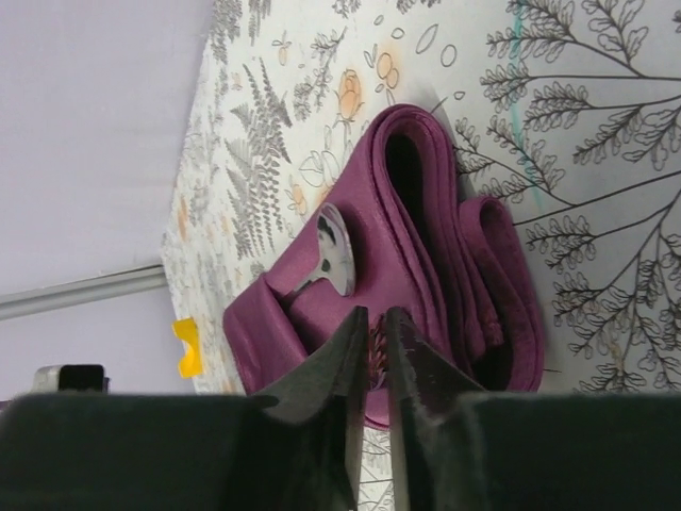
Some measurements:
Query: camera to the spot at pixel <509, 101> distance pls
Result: Roughly 0.113 m.
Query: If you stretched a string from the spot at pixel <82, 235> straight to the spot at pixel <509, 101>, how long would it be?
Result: 0.595 m or so.
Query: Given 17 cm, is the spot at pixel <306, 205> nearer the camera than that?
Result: No.
